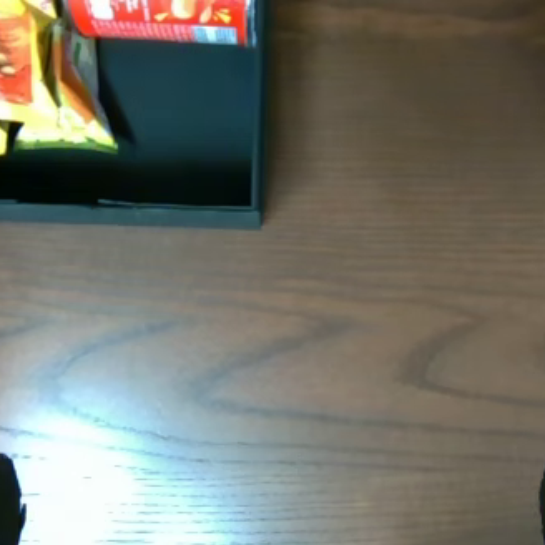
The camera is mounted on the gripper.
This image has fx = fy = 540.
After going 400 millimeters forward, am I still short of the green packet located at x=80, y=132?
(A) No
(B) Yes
A
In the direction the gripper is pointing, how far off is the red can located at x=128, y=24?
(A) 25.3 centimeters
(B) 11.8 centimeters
A
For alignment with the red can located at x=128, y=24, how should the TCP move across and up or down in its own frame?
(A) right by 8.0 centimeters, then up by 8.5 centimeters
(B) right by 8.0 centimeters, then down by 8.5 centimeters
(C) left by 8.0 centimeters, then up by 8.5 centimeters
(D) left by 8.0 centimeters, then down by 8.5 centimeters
C
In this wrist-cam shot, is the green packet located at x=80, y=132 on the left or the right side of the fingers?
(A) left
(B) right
A
